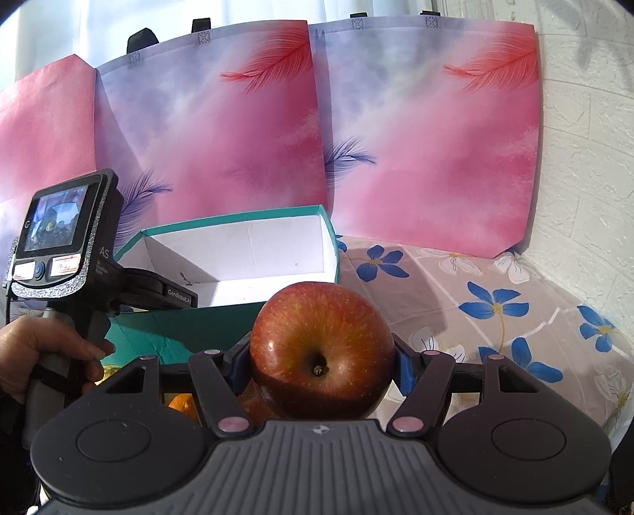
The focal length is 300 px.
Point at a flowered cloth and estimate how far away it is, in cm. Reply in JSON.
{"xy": [470, 308], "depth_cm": 34.7}
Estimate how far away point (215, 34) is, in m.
0.329
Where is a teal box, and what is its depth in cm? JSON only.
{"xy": [236, 260], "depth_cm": 42.4}
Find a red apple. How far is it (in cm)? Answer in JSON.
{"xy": [322, 349], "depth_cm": 10.1}
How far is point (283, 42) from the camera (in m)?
0.365
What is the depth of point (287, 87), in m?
0.405
